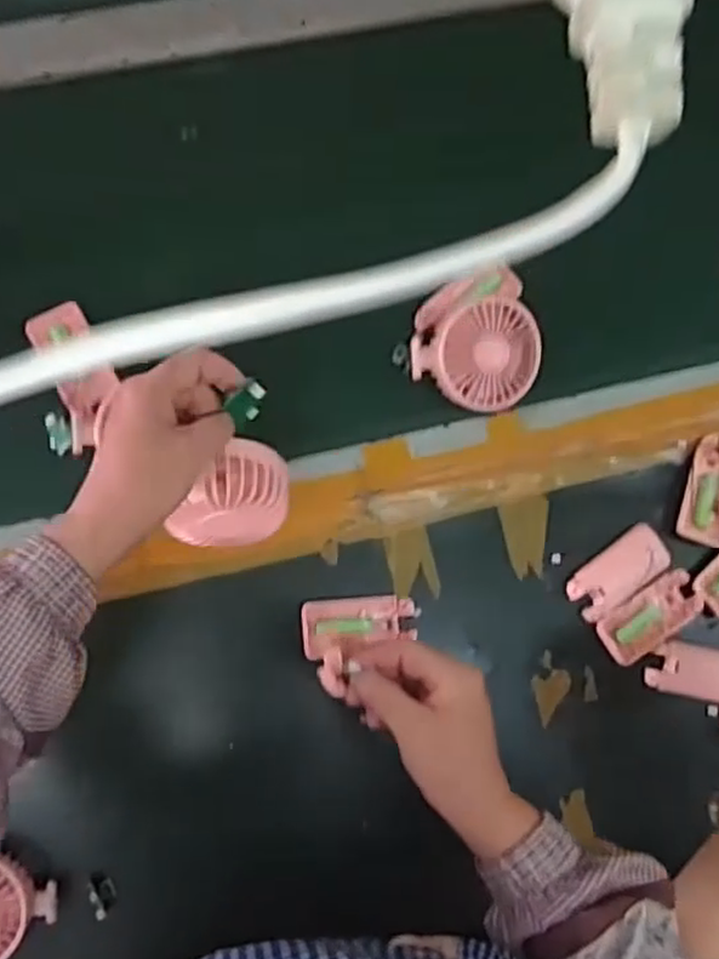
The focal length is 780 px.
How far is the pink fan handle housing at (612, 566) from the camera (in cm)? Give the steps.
Edges: (572, 602), (658, 534)
Real size ≈ 9.6 cm
Size in the image = sqrt((658 - 572)^2 + (602 - 534)^2) = 110 px
Distance = focal length * real size / size in the image = 780 * 9.6 / 110 = 68.1 cm
